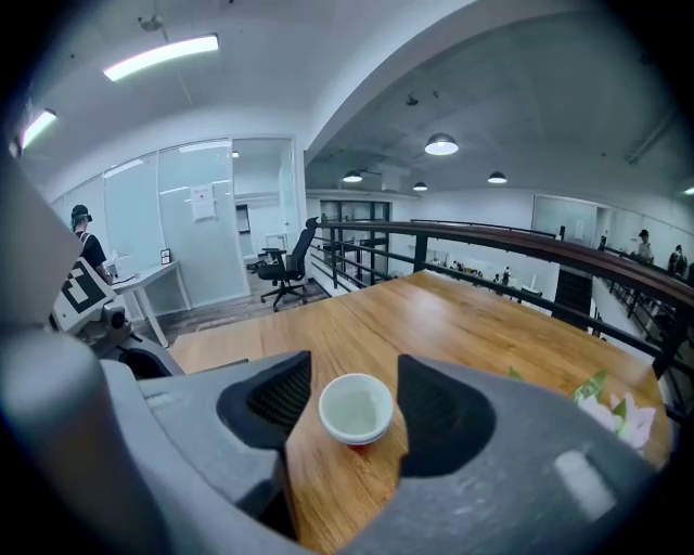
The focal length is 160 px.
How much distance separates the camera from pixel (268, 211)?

approx. 14 feet

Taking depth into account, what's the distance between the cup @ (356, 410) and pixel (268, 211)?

approx. 17 feet

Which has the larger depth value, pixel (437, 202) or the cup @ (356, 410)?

pixel (437, 202)

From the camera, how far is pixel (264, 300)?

approx. 7 feet

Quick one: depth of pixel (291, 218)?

approx. 9 feet

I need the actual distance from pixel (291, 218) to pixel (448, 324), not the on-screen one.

approx. 10 feet

